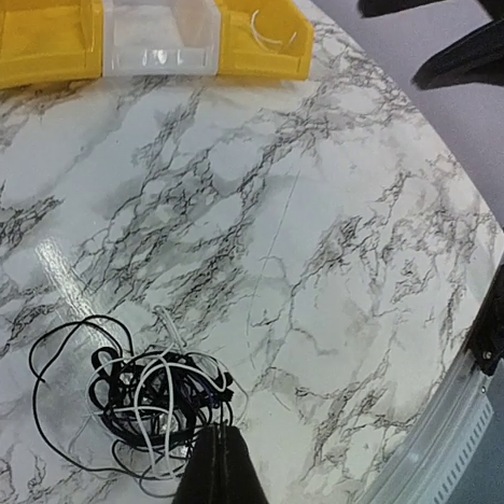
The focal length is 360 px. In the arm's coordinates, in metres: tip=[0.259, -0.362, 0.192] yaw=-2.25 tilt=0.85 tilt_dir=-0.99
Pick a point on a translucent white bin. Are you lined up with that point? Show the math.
Translucent white bin: at (161, 30)
Spot straight below the gripper: (151, 410)
Error right in the picture ≈ -0.011 m (measured parallel to the ground, though from here the point appears right of the landing spot)
Error up in the picture ≈ 0.414 m
Picture right, in the arm's axes = (cos(yaw), sin(yaw)) = (cos(-2.25), sin(-2.25)) = (-0.628, -0.778)
Picture up, in the arm's axes = (-sin(yaw), cos(yaw)) = (0.778, -0.628)
Move = error right · picture right + error up · picture up = -0.011 · (-0.628, -0.778) + 0.414 · (0.778, -0.628) = (0.329, -0.251) m
New position = tip + move = (0.259, -0.362) + (0.329, -0.251) = (0.588, -0.613) m
Distance to move = √(0.329² + (-0.251)²) = 0.414 m
Lined up (within 0.02 m)? 0.414 ≥ 0.02, so no
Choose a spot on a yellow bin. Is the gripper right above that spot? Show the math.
Yellow bin: at (39, 35)
Spot straight below the gripper: (151, 410)
Error right in the picture ≈ -0.155 m
Error up in the picture ≈ 0.374 m
Picture right, in the arm's axes = (cos(yaw), sin(yaw)) = (cos(-2.25), sin(-2.25)) = (-0.628, -0.778)
Picture up, in the arm's axes = (-sin(yaw), cos(yaw)) = (0.778, -0.628)
Move = error right · picture right + error up · picture up = -0.155 · (-0.628, -0.778) + 0.374 · (0.778, -0.628) = (0.388, -0.114) m
New position = tip + move = (0.259, -0.362) + (0.388, -0.114) = (0.647, -0.476) m
Distance to move = √(0.388² + (-0.114)²) = 0.404 m
Lined up (within 0.02 m)? 0.404 ≥ 0.02, so no
